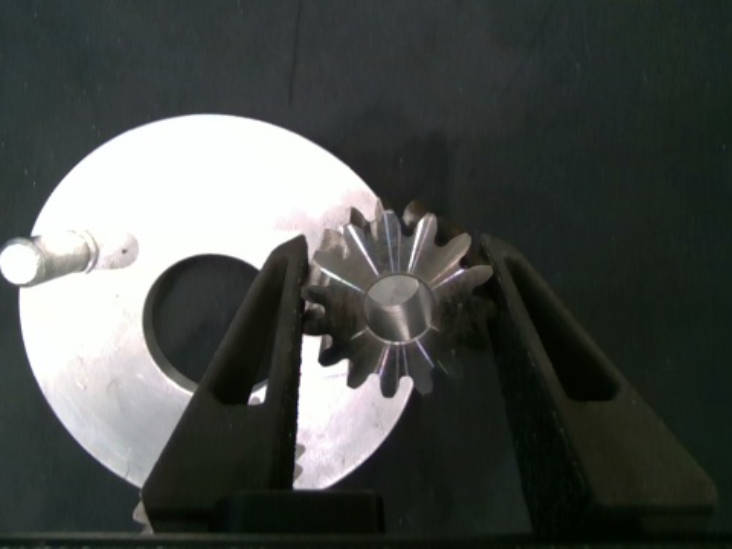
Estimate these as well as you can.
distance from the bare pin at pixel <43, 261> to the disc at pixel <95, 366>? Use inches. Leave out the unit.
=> 1.9
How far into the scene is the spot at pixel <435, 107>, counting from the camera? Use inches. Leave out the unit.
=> 6.2
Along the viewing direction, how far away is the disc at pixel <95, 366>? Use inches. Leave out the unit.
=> 6.5
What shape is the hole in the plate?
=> Round
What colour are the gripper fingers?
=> The gripper fingers are black.
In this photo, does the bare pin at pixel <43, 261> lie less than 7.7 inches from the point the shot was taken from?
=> yep
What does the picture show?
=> A dark gripper's two fingers are around a small metal gear, with a silver disc that has a central hole and a pin lying on a dark surface behind it.
